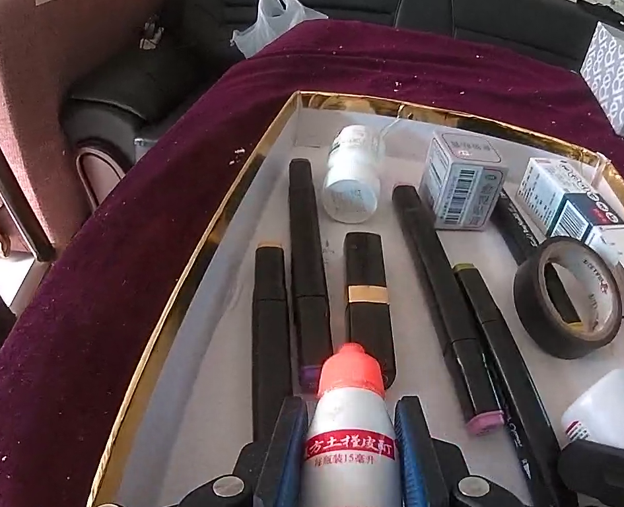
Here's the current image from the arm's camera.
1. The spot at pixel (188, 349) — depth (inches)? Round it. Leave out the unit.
5
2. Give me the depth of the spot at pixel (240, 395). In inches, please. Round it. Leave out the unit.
6
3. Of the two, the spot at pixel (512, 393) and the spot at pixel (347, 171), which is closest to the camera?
spot at pixel (512, 393)
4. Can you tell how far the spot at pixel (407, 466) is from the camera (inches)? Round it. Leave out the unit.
3
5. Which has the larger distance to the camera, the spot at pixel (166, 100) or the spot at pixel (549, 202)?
spot at pixel (166, 100)
